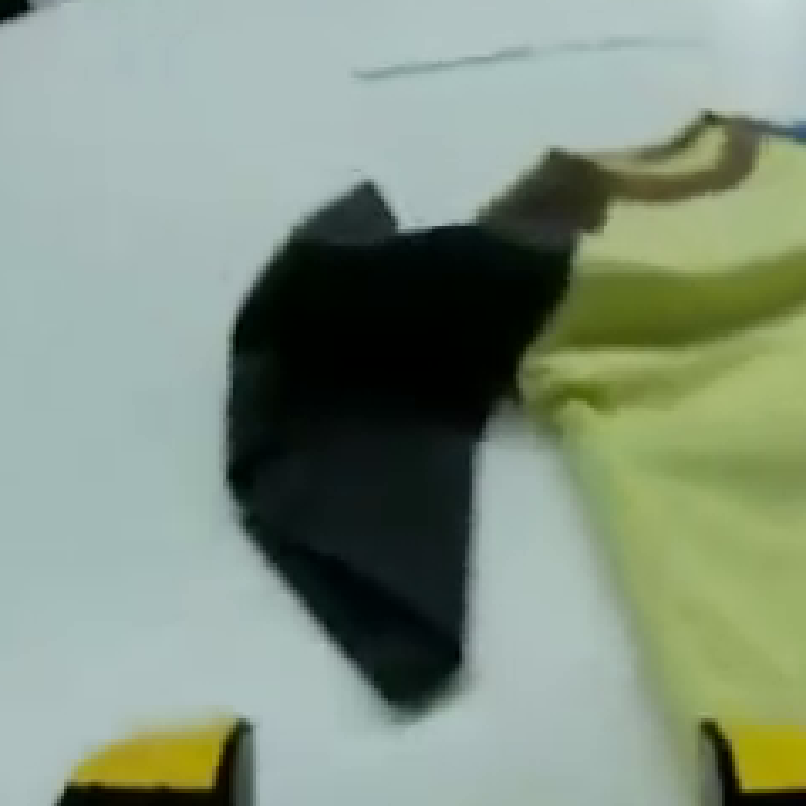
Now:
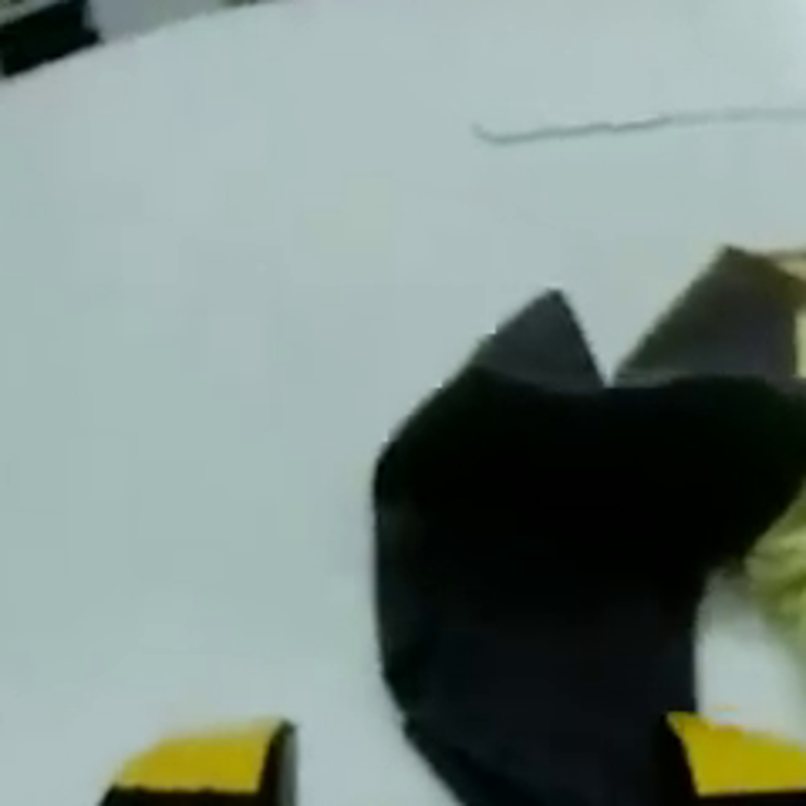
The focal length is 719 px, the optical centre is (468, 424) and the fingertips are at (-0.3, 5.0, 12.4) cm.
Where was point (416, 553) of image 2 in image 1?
[260, 390]
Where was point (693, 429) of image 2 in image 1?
[455, 268]
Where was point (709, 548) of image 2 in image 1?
[487, 371]
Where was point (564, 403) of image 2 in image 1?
[355, 252]
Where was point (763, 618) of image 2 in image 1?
[537, 430]
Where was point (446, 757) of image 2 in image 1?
[276, 542]
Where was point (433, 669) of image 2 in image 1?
[266, 469]
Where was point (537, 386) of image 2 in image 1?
[343, 246]
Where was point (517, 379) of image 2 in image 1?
[329, 243]
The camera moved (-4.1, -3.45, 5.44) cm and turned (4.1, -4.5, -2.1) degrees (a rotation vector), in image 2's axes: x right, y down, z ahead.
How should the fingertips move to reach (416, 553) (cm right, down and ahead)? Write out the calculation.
Match in image 1: (260, 390)
Lens distortion: small
Without the rotation = (260, 390) rotated by (-4.1, 4.5, 2.1) degrees = (321, 435)
Disparity in y = 435 − 553 = -118 px
Pixels from centre = 435 − 424 = 11 px
Depth = (focal length × move down − pixels from centre × move ahead) ÷ disparity = (719 × (-3.45) − 11 × 5.44) ÷ (-118) = (-2480.55 − 59.84) ÷ (-118) = -2540.39 ÷ (-118) = 21.5 cm
Right of the camera = (x − centre x) × depth ÷ focal length = (416 − 468) × 21.5 ÷ 719 = -1.6 cm
Down from the camera = (y − centre y) × depth ÷ focal length = (553 − 424) × 21.5 ÷ 719 = 3.9 cm
Offset = (right, down, depth) − fingertips = (-1.6, 3.9, 21.5) − (-0.3, 5.0, 12.4) = (-1.3, -1.1, 9.1) cm
Between the fingers? no
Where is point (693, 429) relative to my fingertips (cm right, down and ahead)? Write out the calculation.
Match in image 1: (455, 268)
Lens distortion: small
Without the rotation = (455, 268) rotated by (-4.1, 4.5, 2.1) degrees = (516, 322)
Disparity in x = 516 − 693 = -177 px
Pixels from centre = 516 − 468 = 48 px
Depth = (focal length × move right − pixels from centre × move ahead) ÷ disparity = (719 × (-4.1) − 48 × 5.44) ÷ (-177) = (-2947.9 − 261.12) ÷ (-177) = -3209.02 ÷ (-177) = 18.1 cm
Right of the camera ≈ 5.9 cm
Down from the camera ≈ 0.2 cm
Offset = (right, down, depth) − fingertips = (5.9, 0.2, 18.1) − (-0.3, 5.0, 12.4) = (6.2, -4.8, 5.7) cm
Between the fingers? no
